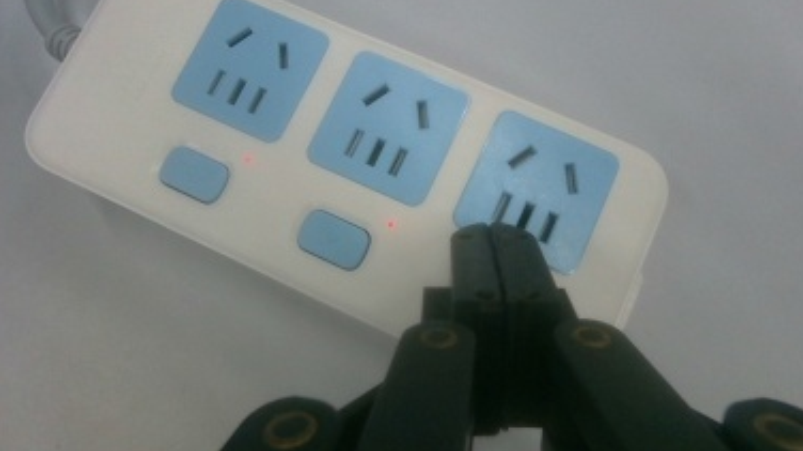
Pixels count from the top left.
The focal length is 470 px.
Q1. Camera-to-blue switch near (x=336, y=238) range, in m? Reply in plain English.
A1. 0.120 meters, roughly.

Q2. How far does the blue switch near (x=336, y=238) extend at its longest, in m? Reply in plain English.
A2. 0.019 meters.

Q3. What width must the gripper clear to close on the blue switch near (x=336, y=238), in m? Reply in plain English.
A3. About 0.011 meters, judging by the image.

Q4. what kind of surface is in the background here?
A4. A plain, smooth light grey surface.

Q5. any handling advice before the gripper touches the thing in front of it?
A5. Keep the fingertips out of the slots; it may be live.

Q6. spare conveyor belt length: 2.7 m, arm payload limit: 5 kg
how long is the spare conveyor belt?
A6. 2.7 m

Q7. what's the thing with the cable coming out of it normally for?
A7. Powering several devices from one outlet

